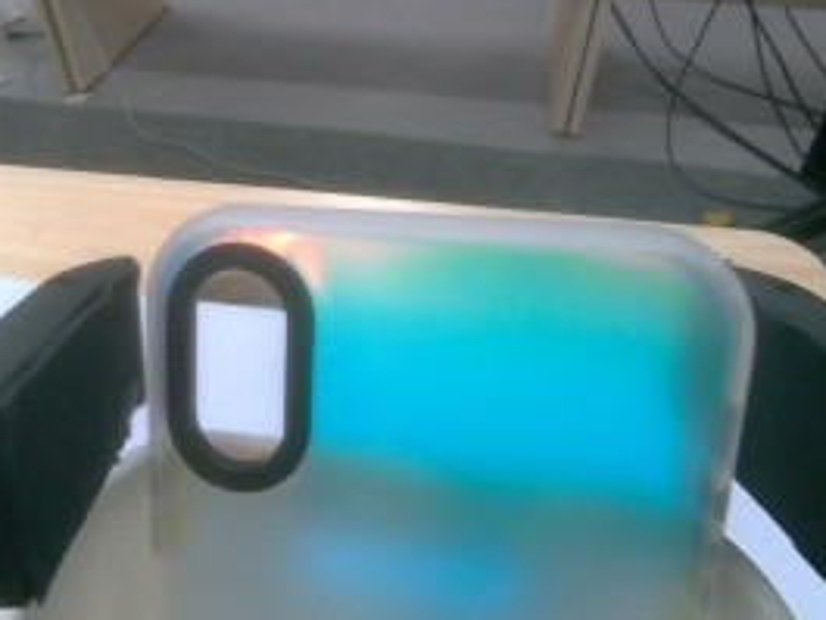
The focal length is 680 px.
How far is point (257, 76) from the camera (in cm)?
174.6
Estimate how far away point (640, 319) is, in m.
0.071
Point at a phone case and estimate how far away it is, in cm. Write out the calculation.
Position in the image: (494, 478)
Endpoints: (151, 414), (740, 414)
Span in the image = 740 - 151 = 589 px
True span: about 6.5 cm
Depth = focal length * true span / span in the image = 680 * 6.5 / 589 = 7.5 cm
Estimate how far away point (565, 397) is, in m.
0.073
